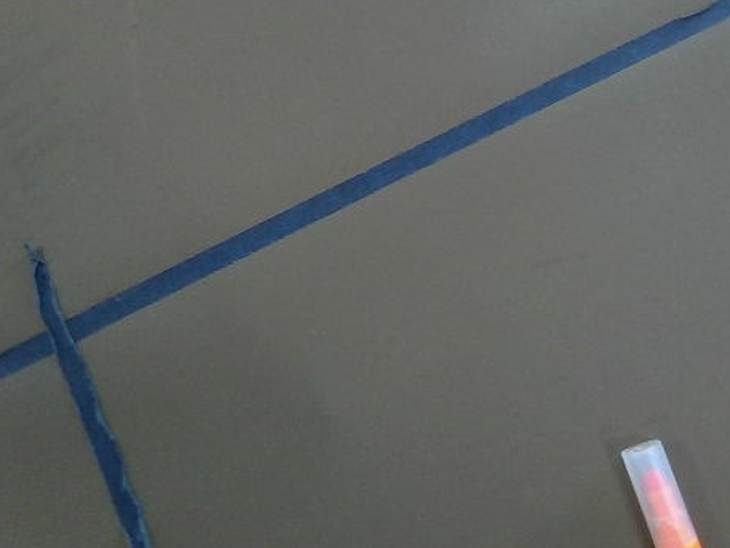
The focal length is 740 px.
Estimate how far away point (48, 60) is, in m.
0.328
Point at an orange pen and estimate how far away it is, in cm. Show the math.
Location: (652, 476)
Edge pixels: (643, 511), (680, 497)
Size in the image = sqrt((680 - 643)^2 + (511 - 497)^2) = 40 px
Real size: about 1.5 cm
Depth = focal length * real size / size in the image = 740 * 1.5 / 40 = 27.8 cm
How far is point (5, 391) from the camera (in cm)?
29.7
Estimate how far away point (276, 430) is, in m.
0.292
